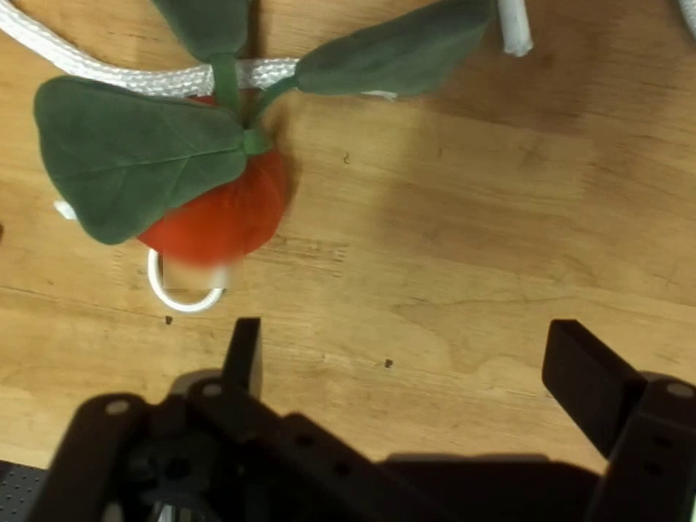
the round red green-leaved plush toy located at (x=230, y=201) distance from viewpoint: 22.9 cm
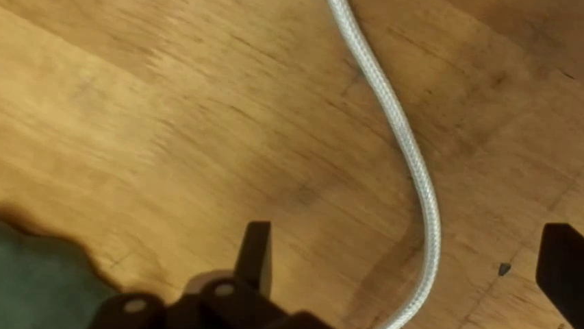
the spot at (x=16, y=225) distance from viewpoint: 20.9 cm
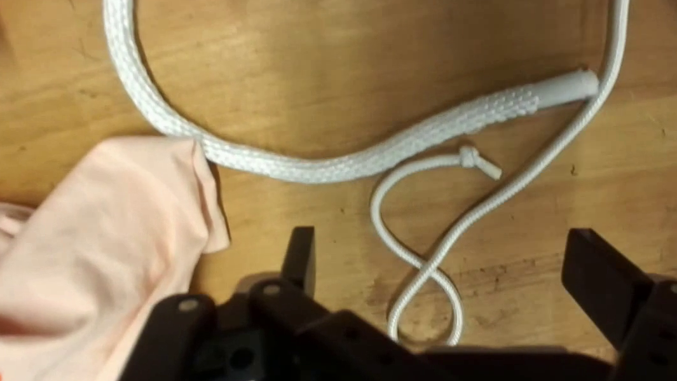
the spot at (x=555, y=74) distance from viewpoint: 23.4 cm
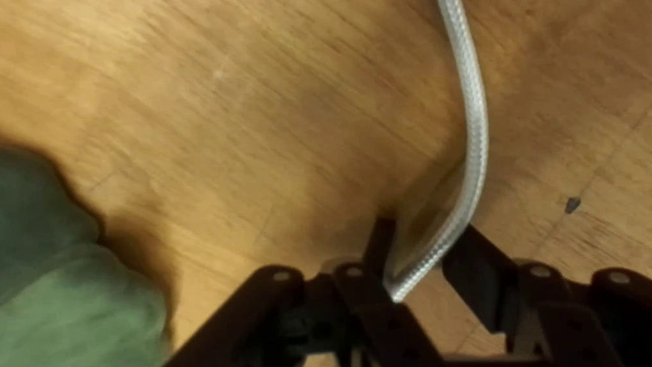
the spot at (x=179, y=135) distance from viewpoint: 15.7 cm
